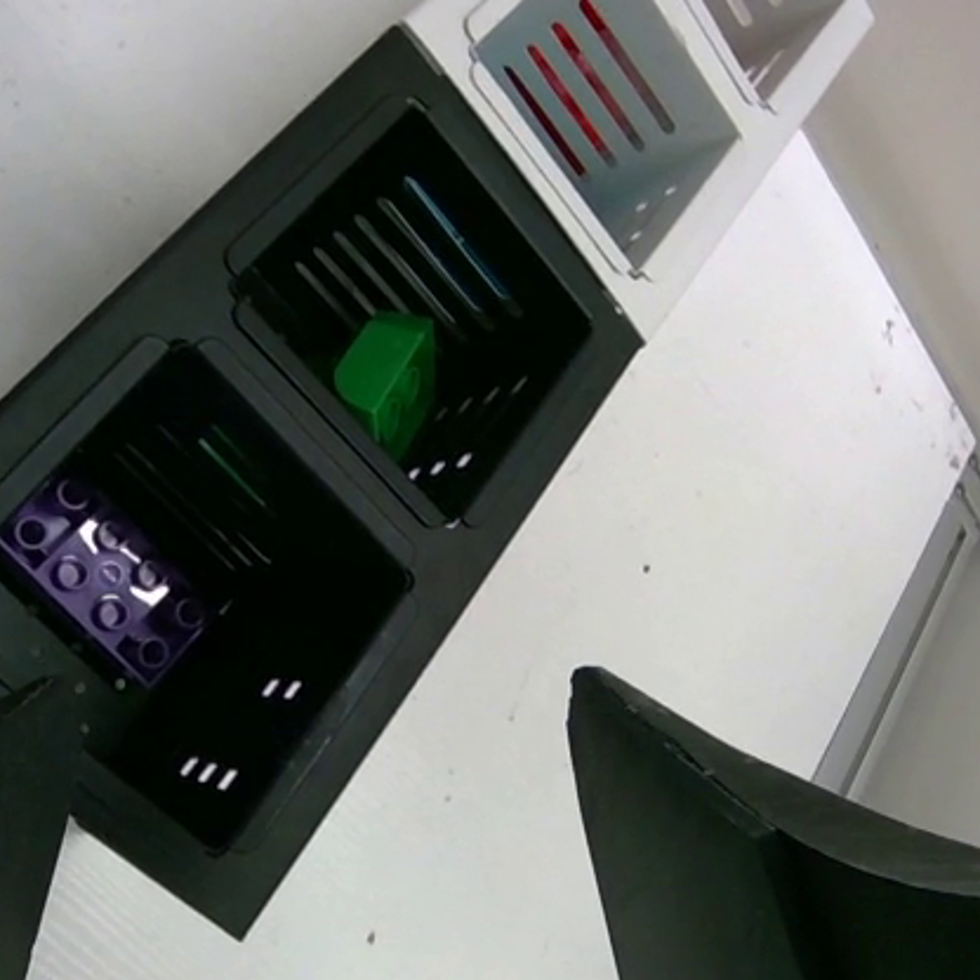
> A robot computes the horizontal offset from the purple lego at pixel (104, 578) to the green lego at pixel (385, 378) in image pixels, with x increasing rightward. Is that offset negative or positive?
Positive.
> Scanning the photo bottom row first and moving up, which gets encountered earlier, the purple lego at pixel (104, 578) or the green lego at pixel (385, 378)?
The purple lego.
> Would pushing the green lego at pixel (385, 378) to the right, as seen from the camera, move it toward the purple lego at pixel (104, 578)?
No.
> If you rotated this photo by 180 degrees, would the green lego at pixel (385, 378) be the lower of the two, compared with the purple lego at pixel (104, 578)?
Yes.
